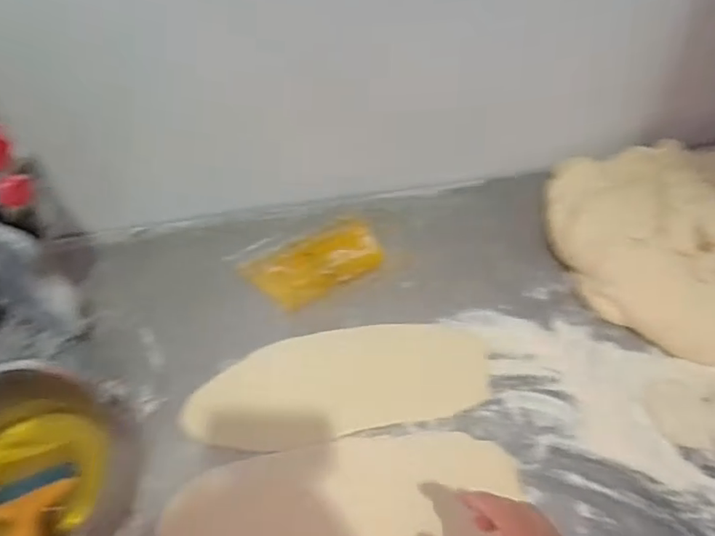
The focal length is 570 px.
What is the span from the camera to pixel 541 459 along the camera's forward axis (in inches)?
23.51

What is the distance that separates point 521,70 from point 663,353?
1.792 ft

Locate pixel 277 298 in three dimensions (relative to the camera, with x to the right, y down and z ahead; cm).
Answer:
(-10.3, 3.9, 70.8)

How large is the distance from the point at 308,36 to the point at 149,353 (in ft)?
2.276

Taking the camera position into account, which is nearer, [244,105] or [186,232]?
[186,232]

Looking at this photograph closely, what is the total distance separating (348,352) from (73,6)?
69.0 centimetres

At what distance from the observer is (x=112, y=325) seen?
2.232 feet

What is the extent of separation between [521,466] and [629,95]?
0.597m

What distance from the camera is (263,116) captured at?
3.477 ft

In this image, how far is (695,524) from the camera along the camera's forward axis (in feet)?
1.894

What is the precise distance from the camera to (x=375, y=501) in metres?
0.570

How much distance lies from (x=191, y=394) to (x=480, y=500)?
1.104 feet

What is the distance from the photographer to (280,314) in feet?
2.291

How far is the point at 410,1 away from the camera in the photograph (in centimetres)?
106.3

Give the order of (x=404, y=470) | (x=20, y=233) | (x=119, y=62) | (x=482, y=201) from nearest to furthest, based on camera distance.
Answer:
(x=20, y=233), (x=404, y=470), (x=482, y=201), (x=119, y=62)

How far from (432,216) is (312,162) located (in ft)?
1.186

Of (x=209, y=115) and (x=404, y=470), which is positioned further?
(x=209, y=115)

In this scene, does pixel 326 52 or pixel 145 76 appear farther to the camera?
pixel 326 52

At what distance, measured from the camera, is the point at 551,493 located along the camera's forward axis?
1.889 feet

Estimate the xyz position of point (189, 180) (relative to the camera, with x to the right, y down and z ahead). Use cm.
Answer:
(-31.0, -16.1, 101.2)

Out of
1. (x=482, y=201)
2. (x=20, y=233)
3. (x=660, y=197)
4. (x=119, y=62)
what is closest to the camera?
(x=20, y=233)

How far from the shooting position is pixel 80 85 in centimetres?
88.9

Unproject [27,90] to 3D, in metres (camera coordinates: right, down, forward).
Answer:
(-0.501, -0.268, 0.818)
